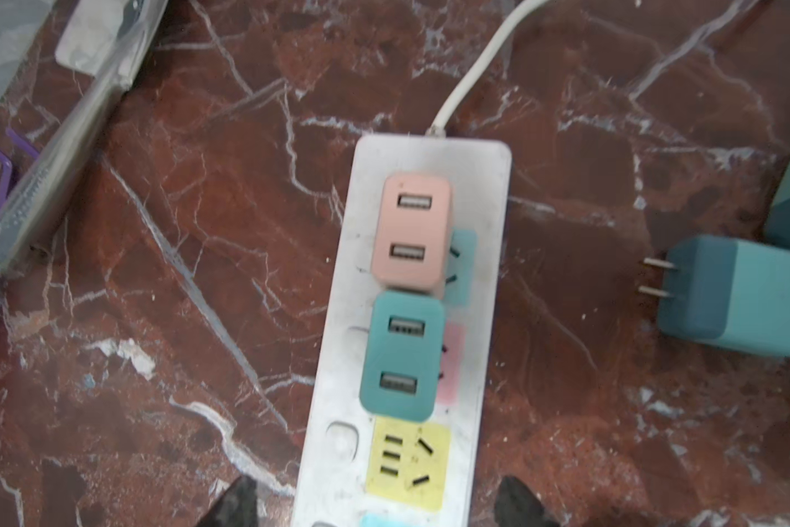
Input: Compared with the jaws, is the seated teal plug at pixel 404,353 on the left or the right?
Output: right
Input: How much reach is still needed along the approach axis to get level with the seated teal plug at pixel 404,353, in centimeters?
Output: 4.3 cm
